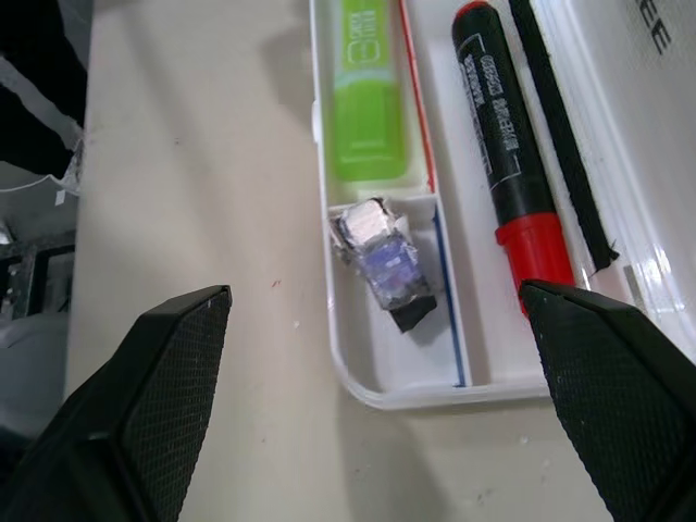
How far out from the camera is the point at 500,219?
5.55 inches

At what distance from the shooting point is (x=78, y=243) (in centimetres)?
17.6

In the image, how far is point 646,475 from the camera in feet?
0.208

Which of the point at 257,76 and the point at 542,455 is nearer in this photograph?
the point at 542,455

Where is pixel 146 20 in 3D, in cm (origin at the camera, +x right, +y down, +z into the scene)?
(-10.0, -12.1, 21.5)

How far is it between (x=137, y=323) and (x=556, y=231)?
0.121 meters

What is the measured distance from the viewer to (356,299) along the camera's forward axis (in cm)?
14.6

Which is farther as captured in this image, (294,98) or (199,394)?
(294,98)

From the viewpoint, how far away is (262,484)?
131 millimetres

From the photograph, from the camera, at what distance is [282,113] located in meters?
0.183

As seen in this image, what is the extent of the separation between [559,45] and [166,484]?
0.578 ft

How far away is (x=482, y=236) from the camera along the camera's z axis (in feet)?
0.480

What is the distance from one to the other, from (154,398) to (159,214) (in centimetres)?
12.6

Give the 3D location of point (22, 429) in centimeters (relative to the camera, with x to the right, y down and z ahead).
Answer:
(-19.8, 10.5, 26.0)

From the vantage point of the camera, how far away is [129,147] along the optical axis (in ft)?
0.617

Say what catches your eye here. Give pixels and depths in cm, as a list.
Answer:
- red marker (510, 152): 14.1 cm
- lime-green highlighter (370, 92): 16.1 cm

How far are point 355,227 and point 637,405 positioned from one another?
3.56 inches
